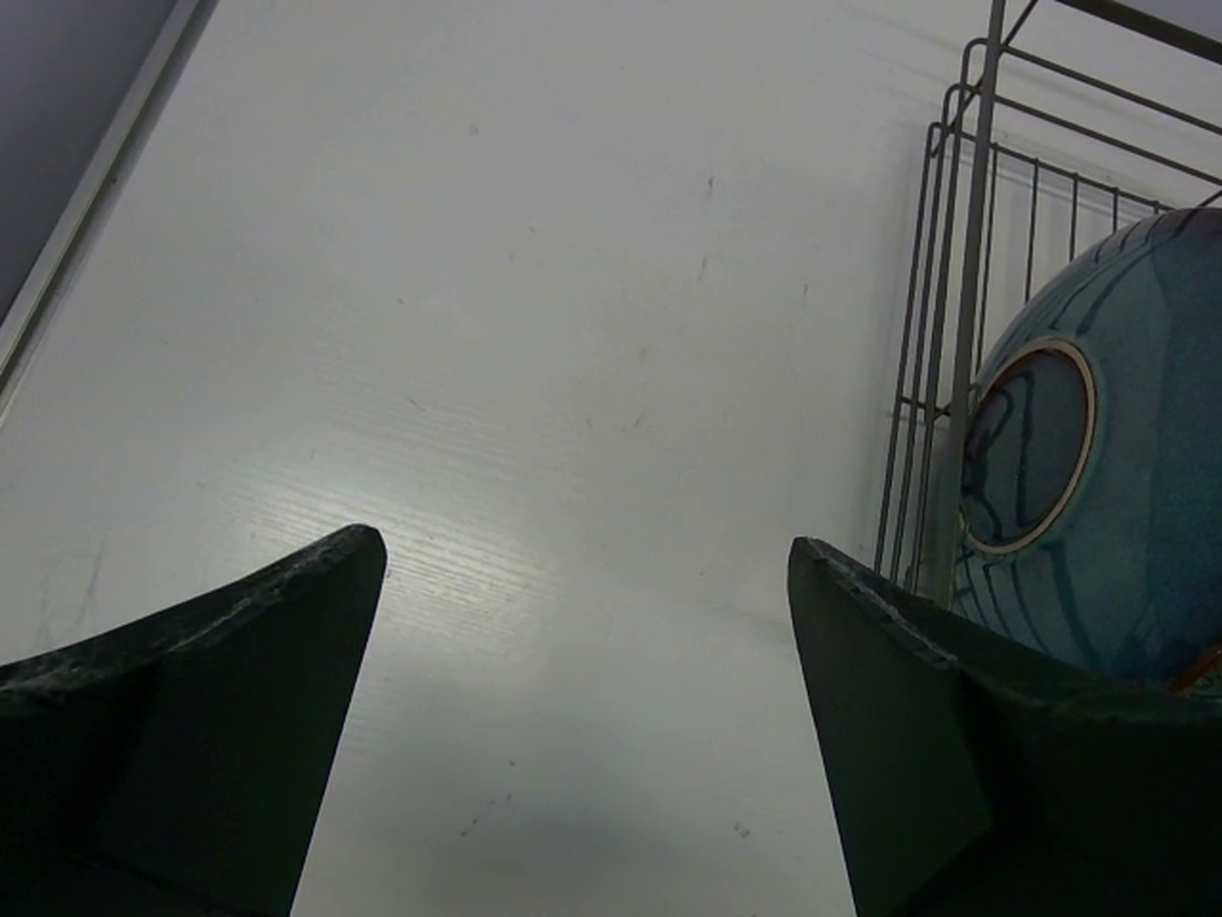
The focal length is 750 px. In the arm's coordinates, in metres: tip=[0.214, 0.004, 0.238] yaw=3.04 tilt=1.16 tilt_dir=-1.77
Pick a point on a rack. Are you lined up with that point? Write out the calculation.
Rack: pixel (955, 287)
Going straight down, the gripper lands at: (499, 623)
Gap right in the picture ~ 0.269 m
Gap up in the picture ~ 0.208 m
Picture right, in the arm's axes = (cos(yaw), sin(yaw)) = (cos(3.04), sin(3.04)) = (-0.995, 0.101)
Picture up, in the arm's axes = (-sin(yaw), cos(yaw)) = (-0.101, -0.995)
Move = gap right * picture right + gap up * picture up = 0.269 * (-0.995, 0.101) + 0.208 * (-0.101, -0.995) = (-0.289, -0.180) m
Target = tip + move = (0.214, 0.004) + (-0.289, -0.180) = (-0.075, -0.176) m
Distance to move = sqrt((-0.289)**2 + (-0.180)**2) = 0.340 m
Lined up (within 0.02 m)? 0.340 >= 0.02, so no
